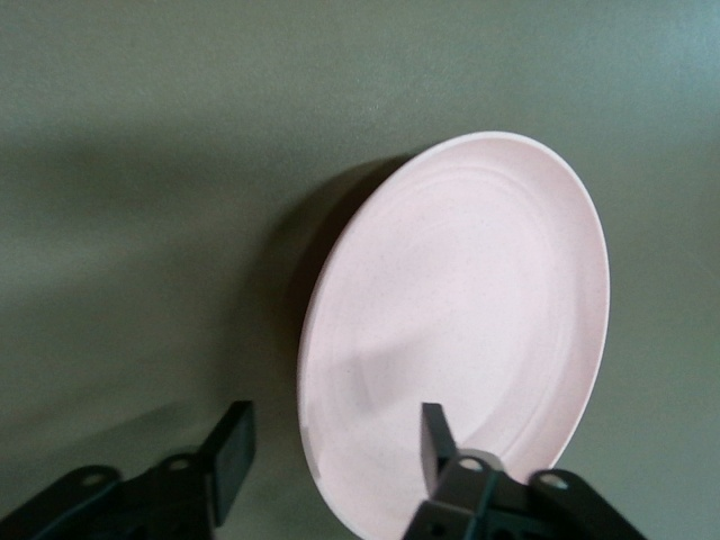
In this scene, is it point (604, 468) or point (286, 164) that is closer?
point (286, 164)

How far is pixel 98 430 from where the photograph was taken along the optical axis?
15.2 cm

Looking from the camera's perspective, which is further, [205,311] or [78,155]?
[205,311]

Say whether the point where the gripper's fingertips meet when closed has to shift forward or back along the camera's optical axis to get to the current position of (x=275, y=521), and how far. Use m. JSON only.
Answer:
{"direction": "forward", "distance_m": 0.030}

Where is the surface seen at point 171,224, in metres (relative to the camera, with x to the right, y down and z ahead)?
(-0.068, -0.018, 0.154)

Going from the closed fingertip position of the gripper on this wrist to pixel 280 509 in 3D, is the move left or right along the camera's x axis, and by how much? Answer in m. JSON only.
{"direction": "left", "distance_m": 0.027}

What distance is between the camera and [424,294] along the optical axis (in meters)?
0.212

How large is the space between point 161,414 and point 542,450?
207mm

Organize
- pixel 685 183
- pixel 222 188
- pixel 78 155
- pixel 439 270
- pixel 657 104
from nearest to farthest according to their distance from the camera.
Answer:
pixel 78 155 < pixel 222 188 < pixel 439 270 < pixel 657 104 < pixel 685 183

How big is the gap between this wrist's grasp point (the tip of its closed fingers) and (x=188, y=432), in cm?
5.8

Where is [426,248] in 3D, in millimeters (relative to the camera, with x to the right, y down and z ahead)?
(30, -13, 208)

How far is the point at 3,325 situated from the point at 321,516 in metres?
0.154

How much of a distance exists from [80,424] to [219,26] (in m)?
0.147

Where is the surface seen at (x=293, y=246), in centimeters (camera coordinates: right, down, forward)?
(-2.9, -1.1, 17.9)

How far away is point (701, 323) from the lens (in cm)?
38.7

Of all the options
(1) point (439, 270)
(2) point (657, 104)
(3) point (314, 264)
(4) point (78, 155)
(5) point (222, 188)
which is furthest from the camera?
(2) point (657, 104)

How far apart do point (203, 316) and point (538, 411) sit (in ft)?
0.652

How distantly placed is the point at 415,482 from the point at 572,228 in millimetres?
159

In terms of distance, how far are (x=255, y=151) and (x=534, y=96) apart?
161mm

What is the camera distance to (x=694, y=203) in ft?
1.141

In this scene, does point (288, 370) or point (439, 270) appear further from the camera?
point (439, 270)

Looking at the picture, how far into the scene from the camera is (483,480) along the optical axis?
10.9 cm

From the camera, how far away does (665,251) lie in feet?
1.099

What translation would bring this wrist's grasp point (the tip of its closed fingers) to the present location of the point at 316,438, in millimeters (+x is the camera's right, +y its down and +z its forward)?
(-8, 3, 8)

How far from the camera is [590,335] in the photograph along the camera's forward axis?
0.850 ft

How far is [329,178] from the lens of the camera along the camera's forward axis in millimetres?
182

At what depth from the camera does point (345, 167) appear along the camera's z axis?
0.186 metres
